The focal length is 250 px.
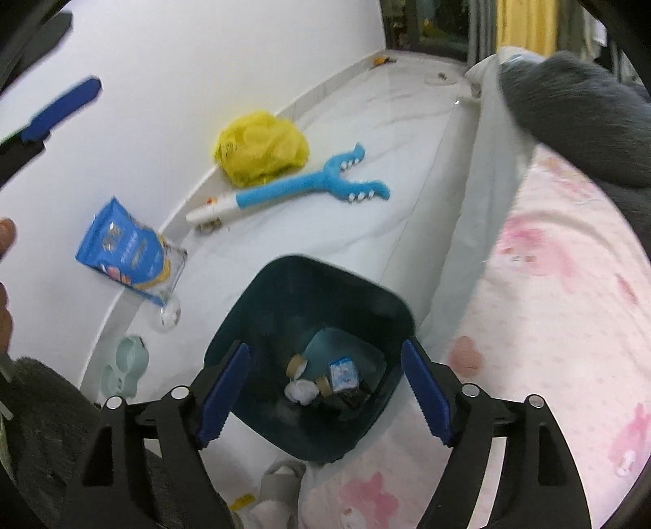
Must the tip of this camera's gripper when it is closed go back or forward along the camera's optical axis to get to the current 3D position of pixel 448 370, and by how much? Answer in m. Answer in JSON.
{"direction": "back", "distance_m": 0.046}

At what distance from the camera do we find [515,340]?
0.332ft

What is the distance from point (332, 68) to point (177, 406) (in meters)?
1.612

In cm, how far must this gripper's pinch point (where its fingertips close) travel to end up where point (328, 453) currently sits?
17.8

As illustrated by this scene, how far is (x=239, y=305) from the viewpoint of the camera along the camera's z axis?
323 mm

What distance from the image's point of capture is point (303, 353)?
1.798 feet

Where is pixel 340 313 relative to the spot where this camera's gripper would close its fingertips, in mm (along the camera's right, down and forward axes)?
(28, 33, 328)

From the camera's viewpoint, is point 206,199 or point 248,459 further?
point 206,199

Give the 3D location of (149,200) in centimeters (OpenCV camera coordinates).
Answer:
(-58.3, -25.0, 65.5)

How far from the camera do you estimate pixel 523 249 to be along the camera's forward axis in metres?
0.125

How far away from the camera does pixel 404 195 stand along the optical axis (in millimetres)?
709

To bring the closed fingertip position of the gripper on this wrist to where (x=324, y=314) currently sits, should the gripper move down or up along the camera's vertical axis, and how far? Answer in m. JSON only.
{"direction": "down", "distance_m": 0.042}

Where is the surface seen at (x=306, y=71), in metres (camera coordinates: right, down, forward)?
(-0.095, -1.027, 0.951)

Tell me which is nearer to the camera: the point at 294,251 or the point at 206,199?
the point at 294,251

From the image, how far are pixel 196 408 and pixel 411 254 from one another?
61.4cm

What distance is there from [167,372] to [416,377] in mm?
760

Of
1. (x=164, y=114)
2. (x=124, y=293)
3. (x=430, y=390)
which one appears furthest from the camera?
(x=124, y=293)

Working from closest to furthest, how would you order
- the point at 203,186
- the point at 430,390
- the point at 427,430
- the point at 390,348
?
1. the point at 430,390
2. the point at 427,430
3. the point at 390,348
4. the point at 203,186

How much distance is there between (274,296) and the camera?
14.75 inches

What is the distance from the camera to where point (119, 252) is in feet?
1.784

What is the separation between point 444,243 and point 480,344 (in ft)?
1.800

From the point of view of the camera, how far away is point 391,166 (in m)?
0.778

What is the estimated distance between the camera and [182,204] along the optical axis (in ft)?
2.532

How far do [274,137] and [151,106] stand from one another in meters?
0.446

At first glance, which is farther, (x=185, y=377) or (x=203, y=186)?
(x=203, y=186)

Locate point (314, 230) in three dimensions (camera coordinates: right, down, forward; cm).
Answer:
(-2.9, -13.0, 71.2)

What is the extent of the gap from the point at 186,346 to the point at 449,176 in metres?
0.975
